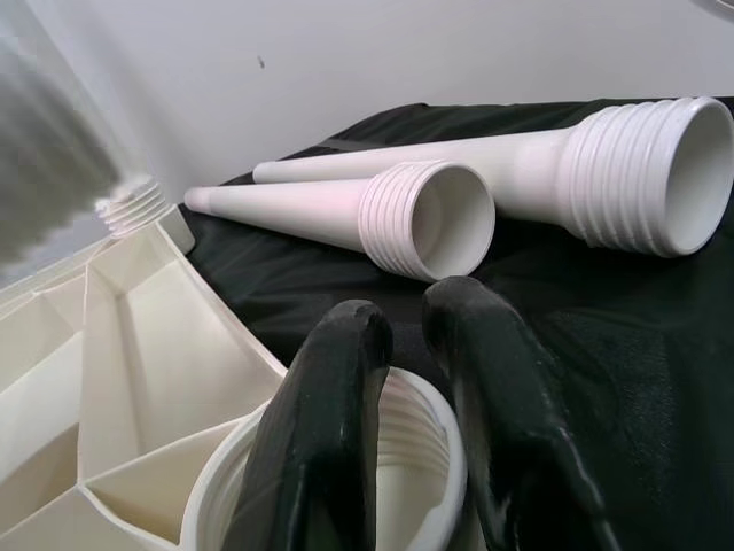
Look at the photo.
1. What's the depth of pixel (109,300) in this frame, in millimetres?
Around 319 mm
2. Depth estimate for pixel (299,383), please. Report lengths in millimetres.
Around 66 mm
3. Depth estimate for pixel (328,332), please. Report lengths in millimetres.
Around 79 mm
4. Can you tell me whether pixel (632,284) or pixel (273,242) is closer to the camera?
Pixel (632,284)
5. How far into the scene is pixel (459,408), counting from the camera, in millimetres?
Around 75 mm
